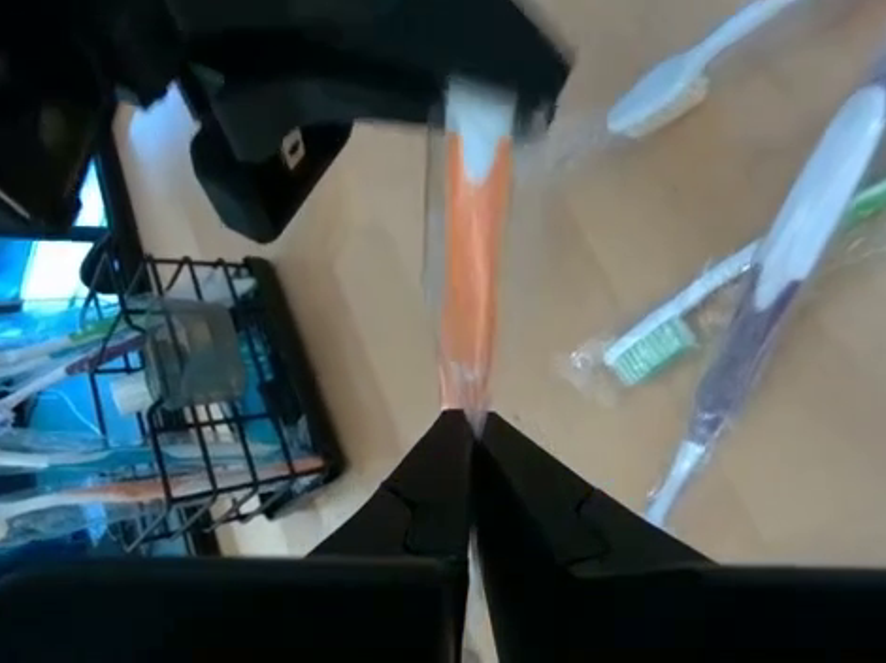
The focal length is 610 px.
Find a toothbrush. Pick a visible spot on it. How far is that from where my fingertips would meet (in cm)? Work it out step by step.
Where the fingertips would meet: at (465, 436), depth ≈ 11.0 cm
Toothbrush: at (807, 223), depth ≈ 16.2 cm
Ahead = object depth - fingertip depth = 16.2 - 11.0 = 5.2 cm
Right of the fingertips ≈ 9.6 cm
Down from the fingertips ≈ -4.8 cm
Total distance = sqrt(ahead^2 + right^2 + down^2) = sqrt(5.2^2 + 9.6^2 + (-4.8)^2) = 11.9 cm
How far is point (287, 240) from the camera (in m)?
0.388
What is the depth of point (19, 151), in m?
0.128
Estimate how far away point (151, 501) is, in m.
0.298
